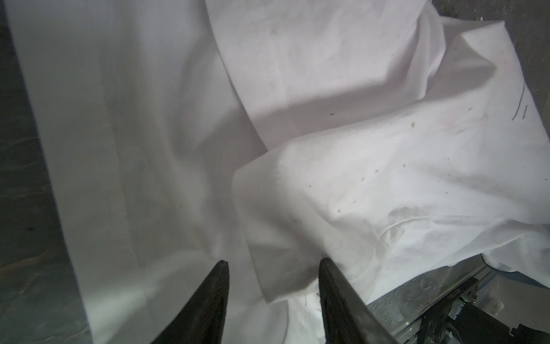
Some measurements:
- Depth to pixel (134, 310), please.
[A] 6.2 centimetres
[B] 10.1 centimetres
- B
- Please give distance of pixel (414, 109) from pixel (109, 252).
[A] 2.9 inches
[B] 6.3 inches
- B
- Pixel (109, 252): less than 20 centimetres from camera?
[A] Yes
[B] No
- A
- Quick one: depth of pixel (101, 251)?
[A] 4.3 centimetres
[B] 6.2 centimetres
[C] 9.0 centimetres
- C
